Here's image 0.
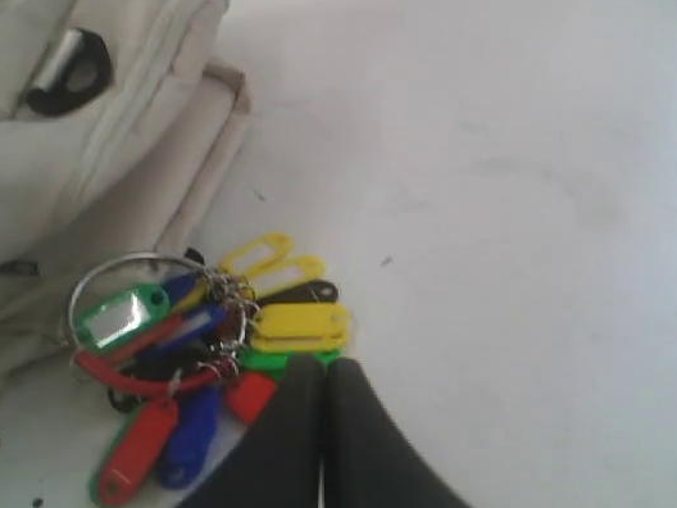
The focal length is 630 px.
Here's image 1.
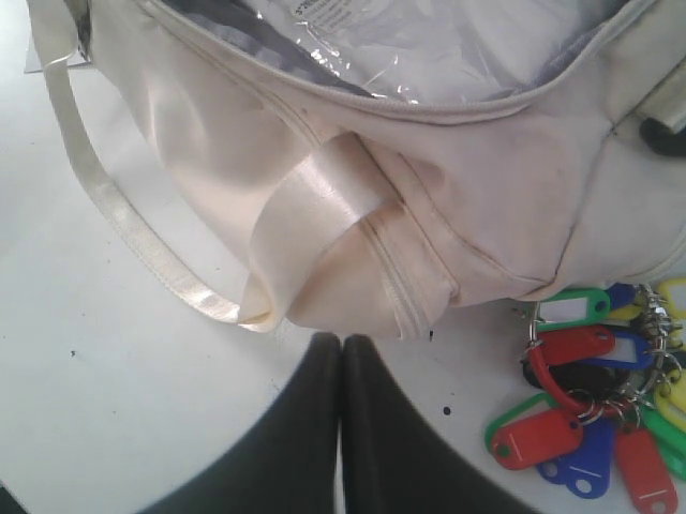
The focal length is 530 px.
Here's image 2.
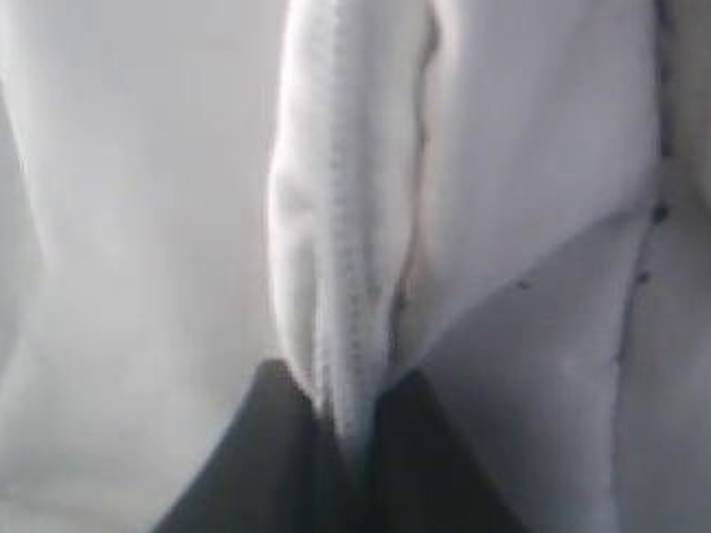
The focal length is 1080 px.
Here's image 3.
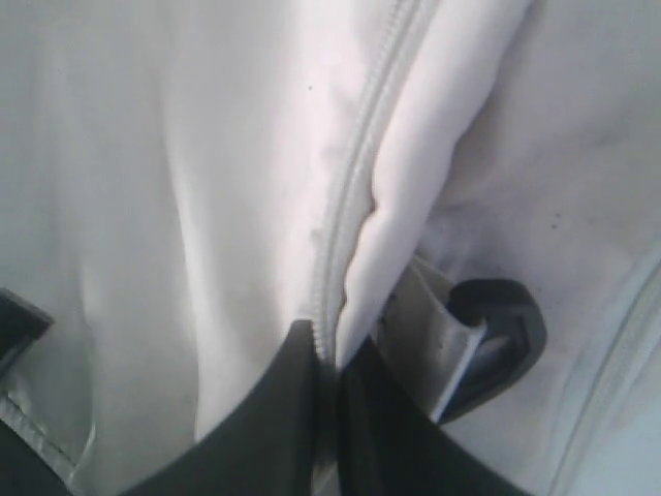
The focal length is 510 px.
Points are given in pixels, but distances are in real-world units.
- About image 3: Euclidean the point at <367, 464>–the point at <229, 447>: 0.02 m
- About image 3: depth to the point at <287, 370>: 0.09 m
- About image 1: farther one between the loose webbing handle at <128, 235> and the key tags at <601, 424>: The loose webbing handle
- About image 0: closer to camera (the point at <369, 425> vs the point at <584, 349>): The point at <369, 425>
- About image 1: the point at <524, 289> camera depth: 0.21 m
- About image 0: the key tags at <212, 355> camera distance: 0.30 m
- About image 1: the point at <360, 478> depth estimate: 0.07 m
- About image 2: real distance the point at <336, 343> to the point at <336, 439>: 0.01 m
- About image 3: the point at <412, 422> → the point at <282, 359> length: 0.03 m
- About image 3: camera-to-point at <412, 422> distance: 0.08 m
